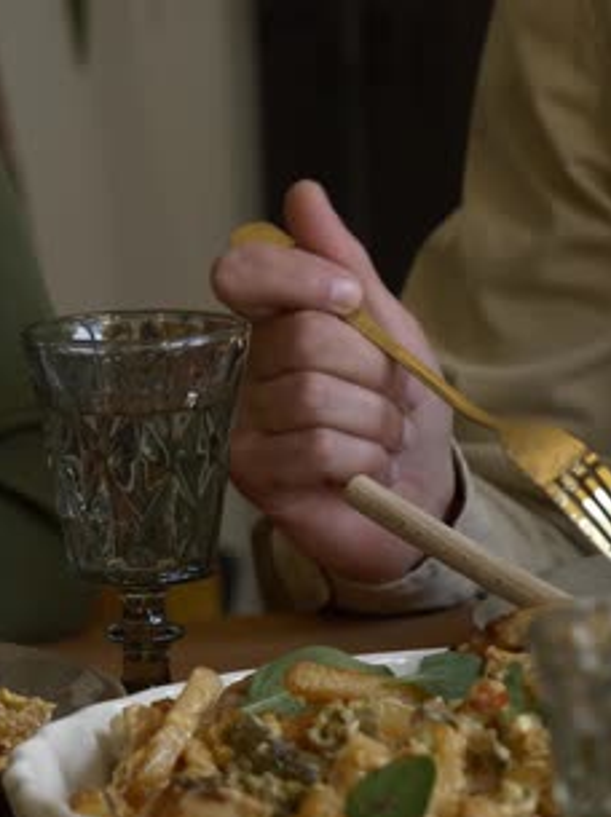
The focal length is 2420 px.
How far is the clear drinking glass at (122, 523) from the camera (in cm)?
115.7
